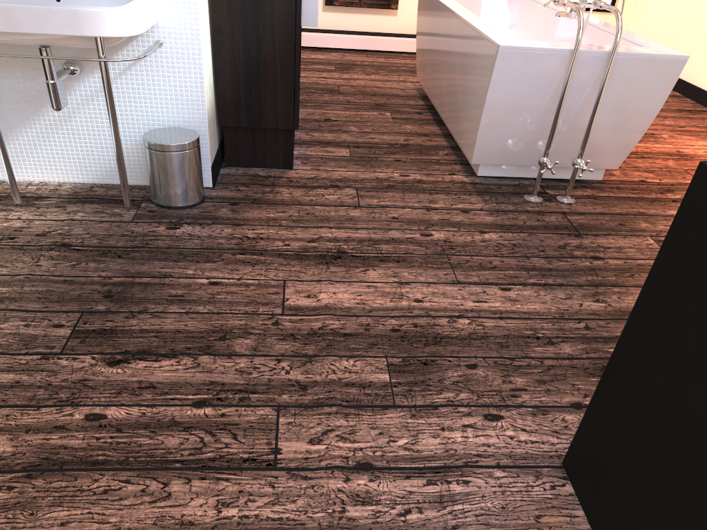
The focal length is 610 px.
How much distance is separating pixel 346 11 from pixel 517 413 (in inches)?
192

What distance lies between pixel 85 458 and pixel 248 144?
1.84 meters

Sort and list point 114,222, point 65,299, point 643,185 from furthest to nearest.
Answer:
point 643,185, point 114,222, point 65,299

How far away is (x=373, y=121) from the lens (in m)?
3.72

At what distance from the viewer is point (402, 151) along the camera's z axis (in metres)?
3.29

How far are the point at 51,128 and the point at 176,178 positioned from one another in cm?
60

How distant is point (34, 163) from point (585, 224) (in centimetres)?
237

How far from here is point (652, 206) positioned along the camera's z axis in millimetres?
2856

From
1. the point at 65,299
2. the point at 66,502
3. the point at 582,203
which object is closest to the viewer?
the point at 66,502

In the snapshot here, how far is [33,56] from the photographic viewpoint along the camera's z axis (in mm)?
2037

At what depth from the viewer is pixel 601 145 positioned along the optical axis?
2.85 m

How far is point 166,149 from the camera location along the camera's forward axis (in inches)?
92.5

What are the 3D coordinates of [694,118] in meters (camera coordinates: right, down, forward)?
(2.38, -1.20, 4.27)

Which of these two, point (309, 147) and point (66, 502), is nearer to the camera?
point (66, 502)

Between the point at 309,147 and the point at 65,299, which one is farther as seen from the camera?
the point at 309,147

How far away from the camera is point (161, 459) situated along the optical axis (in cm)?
141

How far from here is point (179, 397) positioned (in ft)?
5.19

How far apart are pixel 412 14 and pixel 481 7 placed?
4.78 feet

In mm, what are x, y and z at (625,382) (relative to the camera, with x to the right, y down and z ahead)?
(531, 182, 1193)

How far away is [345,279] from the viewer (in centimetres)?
212

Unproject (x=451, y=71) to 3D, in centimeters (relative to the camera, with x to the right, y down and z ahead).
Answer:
(52, -117, 327)

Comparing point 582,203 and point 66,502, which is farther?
point 582,203

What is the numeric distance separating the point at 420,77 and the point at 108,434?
349 cm
